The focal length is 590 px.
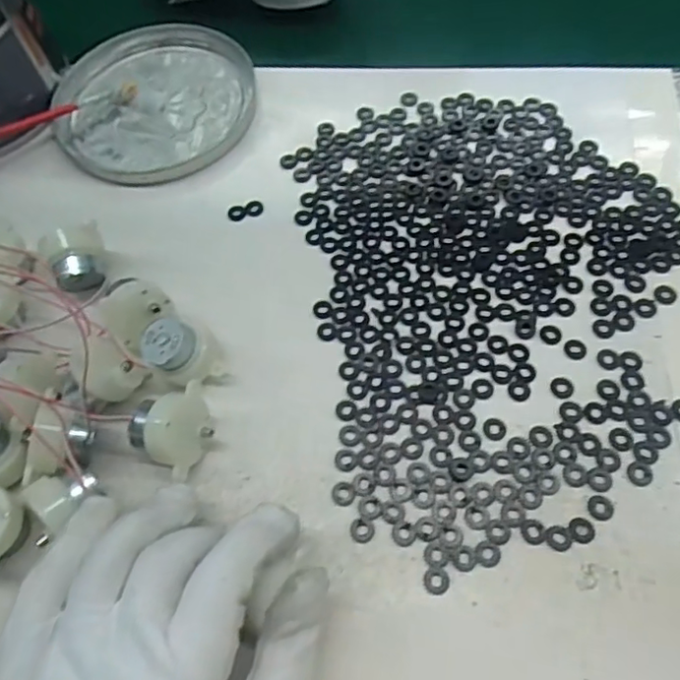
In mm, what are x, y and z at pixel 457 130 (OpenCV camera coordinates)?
(71, -128, 358)

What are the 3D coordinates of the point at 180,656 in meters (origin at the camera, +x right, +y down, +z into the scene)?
(-0.053, 0.105, 0.196)

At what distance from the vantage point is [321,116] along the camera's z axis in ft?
1.223

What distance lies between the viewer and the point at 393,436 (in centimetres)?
27.5

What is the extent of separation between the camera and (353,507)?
0.860 ft

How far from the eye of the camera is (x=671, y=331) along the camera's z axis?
0.949 feet

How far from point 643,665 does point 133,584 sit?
0.641 feet

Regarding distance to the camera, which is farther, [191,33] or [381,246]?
[191,33]

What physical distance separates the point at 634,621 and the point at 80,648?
0.684 ft

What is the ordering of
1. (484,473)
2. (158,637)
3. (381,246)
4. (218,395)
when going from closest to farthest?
(158,637) → (484,473) → (218,395) → (381,246)

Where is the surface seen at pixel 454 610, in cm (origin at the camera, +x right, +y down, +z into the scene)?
(4.6, 11.0, 23.9)

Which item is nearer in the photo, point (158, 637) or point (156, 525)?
point (158, 637)

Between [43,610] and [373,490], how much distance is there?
136mm

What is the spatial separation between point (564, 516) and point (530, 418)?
45 millimetres

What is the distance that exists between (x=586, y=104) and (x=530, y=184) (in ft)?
0.240

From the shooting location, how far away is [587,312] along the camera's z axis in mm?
297

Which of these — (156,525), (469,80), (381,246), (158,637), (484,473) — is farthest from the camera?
(469,80)

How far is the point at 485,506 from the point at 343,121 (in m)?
0.245

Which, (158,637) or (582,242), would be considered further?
(582,242)

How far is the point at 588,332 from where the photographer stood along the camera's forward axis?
0.958ft

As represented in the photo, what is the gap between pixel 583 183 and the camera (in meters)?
0.334

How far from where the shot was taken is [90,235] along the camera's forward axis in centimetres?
31.5

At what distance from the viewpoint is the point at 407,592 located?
0.244 metres
